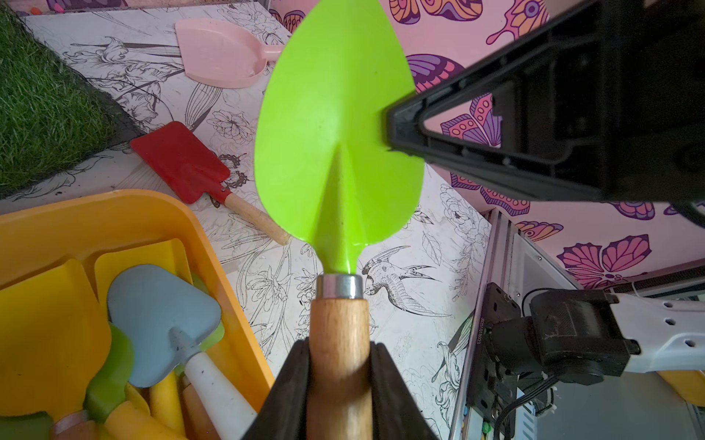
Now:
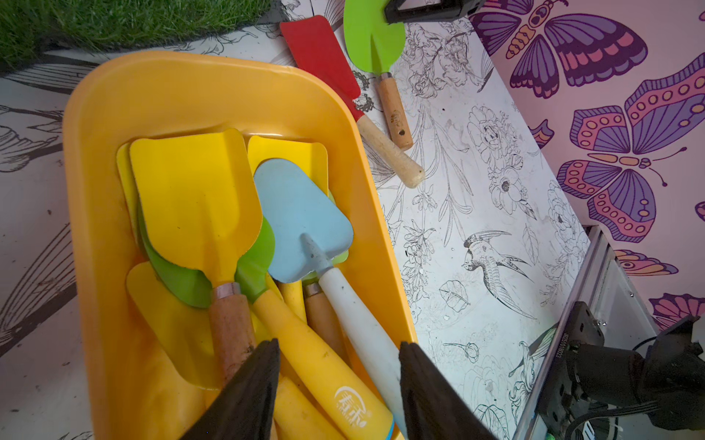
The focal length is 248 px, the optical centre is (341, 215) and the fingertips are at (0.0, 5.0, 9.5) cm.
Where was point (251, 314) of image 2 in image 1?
[100, 435]
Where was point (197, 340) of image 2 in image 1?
out of view
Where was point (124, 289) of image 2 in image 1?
out of view
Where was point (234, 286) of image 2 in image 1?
[78, 415]
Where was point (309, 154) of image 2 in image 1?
[170, 250]
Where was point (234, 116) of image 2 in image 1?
[73, 247]
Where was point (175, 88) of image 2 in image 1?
out of view
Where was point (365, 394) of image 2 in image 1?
out of view
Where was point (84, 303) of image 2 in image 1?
out of view
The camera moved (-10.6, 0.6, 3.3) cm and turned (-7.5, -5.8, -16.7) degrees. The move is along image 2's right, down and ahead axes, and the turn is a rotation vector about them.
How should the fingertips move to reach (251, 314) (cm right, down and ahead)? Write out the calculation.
Match in image 1: (100, 435)
Lens distortion: small
Without the rotation = (100, 435) rotated by (7.5, 5.8, 16.7) degrees = (121, 307)
Parallax in x = 121 − 251 = -130 px
Pixels from centre = 121 − 341 = -220 px
Depth = (focal length × move right − pixels from centre × move ahead) / parallax = (248 × (-10.6) − (-220) × 3.3) / (-130) = (-2628.8 − (-726)) / (-130) = -1902.8 / (-130) = 14.6 cm
Right of the camera ≈ -5.3 cm
Down from the camera ≈ 5.5 cm
From the fingertips = (right, down, depth) − fingertips = (-5.3, 5.5, 14.6) − (0.0, 5.0, 9.5) = (-5.3, 0.5, 5.1) cm
Between the fingers? no
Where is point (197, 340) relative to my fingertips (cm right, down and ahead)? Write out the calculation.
Match in image 1: out of view, so can't triangulate
Estimated depth ≈ 14.3 cm
Right of the camera ≈ -8.3 cm
Down from the camera ≈ 6.7 cm
From the fingertips = (right, down, depth) − fingertips = (-8.3, 6.7, 14.3) − (0.0, 5.0, 9.5) = (-8.3, 1.7, 4.8) cm
Between the fingers? no
